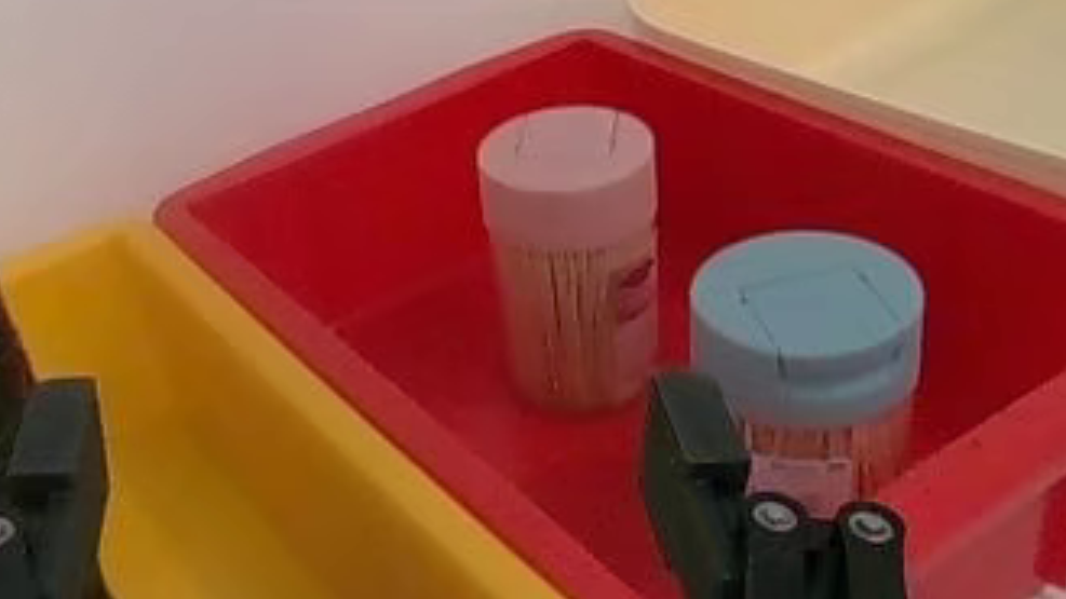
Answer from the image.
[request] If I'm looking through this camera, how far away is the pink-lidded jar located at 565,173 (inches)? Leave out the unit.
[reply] 14.7
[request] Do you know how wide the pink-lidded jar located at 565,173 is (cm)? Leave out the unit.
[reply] 4.9
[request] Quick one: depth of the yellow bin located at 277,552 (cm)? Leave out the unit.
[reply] 38.1
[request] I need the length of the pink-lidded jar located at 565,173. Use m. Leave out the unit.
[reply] 0.097
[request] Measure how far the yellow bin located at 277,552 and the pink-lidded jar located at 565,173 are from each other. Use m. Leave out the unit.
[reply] 0.141
